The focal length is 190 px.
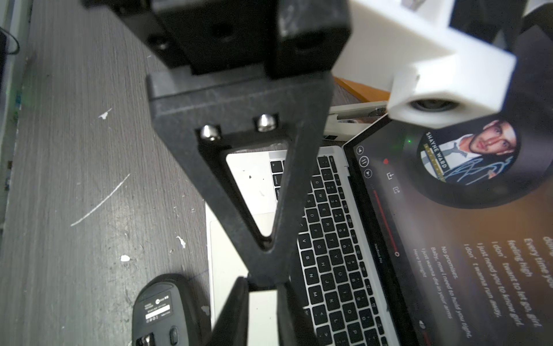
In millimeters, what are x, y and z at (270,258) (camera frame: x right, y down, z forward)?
(2, 32, 79)

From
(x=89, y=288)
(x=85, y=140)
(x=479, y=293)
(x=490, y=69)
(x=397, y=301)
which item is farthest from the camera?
(x=85, y=140)

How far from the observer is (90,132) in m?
0.260

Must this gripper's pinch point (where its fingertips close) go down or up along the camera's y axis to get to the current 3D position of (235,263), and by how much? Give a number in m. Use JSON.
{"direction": "down", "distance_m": 0.048}

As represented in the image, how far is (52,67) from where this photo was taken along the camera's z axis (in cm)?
28.5

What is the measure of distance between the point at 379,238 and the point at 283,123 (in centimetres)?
25.6

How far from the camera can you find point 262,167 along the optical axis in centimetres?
27.6

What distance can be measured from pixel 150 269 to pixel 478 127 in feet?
1.127

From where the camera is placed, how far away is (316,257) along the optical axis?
0.246 m

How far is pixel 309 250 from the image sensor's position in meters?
0.247

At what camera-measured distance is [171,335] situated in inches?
7.12

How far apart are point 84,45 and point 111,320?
37.1 centimetres

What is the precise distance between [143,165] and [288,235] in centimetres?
25.1

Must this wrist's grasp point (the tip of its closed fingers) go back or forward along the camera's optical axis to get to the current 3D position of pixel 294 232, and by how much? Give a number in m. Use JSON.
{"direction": "back", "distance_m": 0.020}

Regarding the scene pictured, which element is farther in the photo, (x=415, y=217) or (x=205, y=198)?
(x=415, y=217)

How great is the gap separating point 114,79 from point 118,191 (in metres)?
0.171

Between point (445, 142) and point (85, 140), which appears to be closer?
point (445, 142)

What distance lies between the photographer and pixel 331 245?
25.3 cm

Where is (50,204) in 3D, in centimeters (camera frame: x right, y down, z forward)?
(-24.9, 3.3, 22.3)

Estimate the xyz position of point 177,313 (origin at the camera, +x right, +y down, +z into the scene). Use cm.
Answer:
(-8.6, 12.6, 18.7)

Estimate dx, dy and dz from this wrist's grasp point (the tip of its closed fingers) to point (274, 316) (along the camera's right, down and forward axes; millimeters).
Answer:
(8, 98, 122)

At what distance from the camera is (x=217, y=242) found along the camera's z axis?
0.234 meters

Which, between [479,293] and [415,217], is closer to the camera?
[479,293]

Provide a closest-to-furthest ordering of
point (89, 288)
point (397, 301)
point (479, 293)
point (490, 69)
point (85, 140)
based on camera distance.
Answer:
point (490, 69), point (479, 293), point (89, 288), point (397, 301), point (85, 140)

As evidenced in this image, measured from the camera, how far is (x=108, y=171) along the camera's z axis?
9.70 inches

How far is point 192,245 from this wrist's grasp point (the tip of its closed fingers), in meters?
0.166

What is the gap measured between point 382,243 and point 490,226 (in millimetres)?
104
